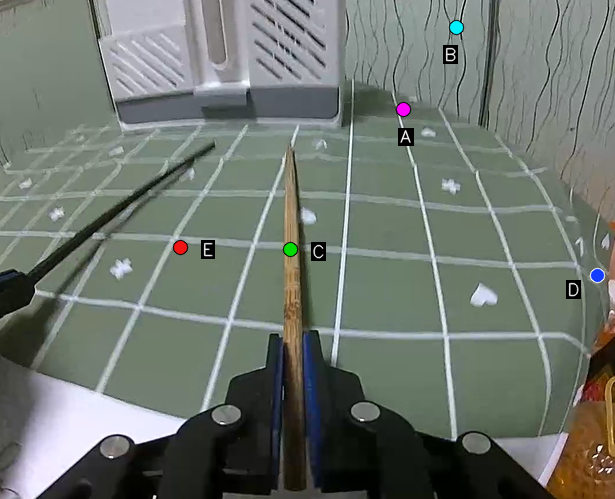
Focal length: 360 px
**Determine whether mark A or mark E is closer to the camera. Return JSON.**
{"estimate": "mark E"}

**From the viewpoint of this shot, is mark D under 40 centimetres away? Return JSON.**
{"estimate": true}

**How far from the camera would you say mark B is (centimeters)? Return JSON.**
{"estimate_cm": 46.9}

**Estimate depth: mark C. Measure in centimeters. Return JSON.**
{"estimate_cm": 17.4}

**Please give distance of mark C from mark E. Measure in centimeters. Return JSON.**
{"estimate_cm": 6.6}

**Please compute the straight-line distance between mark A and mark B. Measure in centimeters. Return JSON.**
{"estimate_cm": 28.2}

